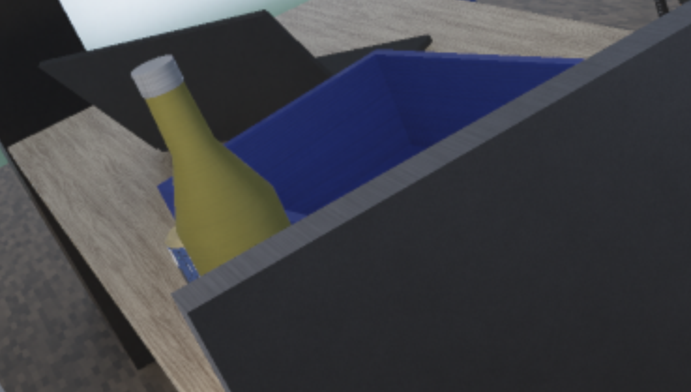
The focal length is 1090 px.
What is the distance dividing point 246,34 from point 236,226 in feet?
1.883

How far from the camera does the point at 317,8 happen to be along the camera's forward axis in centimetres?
202.8

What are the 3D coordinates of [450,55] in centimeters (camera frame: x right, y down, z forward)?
(10.9, -14.6, 113.6)

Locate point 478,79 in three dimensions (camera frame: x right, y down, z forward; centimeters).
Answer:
(13.5, -11.9, 111.1)

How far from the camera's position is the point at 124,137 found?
5.753 feet

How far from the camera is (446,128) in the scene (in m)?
1.204

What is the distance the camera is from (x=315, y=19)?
196.2cm

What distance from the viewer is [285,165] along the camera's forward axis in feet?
3.896

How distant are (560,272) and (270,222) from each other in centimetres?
40.2

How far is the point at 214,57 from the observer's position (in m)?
1.366

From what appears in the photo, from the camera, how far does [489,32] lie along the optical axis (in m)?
1.545

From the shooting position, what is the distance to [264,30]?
1296 millimetres

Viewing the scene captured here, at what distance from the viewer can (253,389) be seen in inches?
14.63

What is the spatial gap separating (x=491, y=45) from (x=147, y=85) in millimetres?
816

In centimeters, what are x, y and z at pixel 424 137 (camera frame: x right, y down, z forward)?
(9.0, -6.6, 125.0)

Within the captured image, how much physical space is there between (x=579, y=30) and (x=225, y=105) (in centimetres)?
47.3
